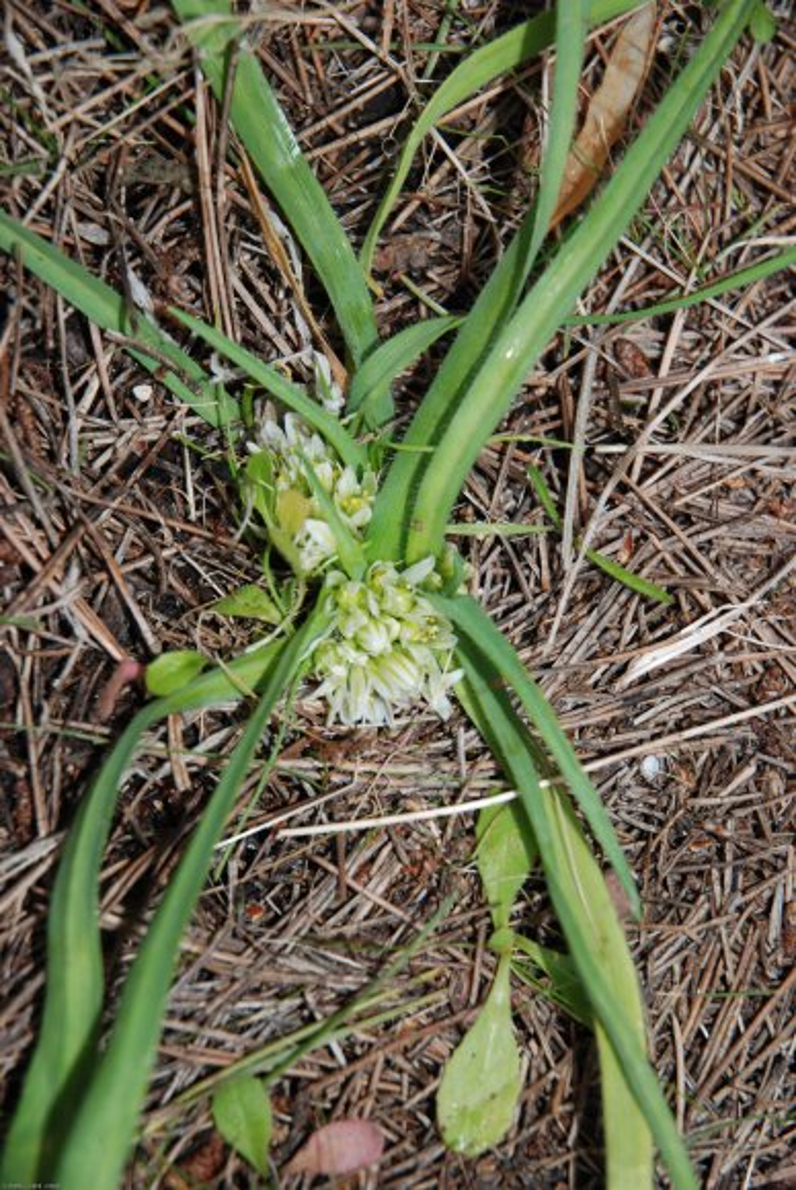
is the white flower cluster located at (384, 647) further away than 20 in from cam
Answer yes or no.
no
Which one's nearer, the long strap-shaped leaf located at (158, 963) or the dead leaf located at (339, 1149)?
The long strap-shaped leaf is nearer.
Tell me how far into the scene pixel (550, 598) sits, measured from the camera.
About 27.5 cm.
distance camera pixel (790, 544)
About 28.6 cm.
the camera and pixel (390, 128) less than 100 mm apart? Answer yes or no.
no
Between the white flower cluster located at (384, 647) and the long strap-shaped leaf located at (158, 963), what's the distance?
That's roughly 6.1 cm.
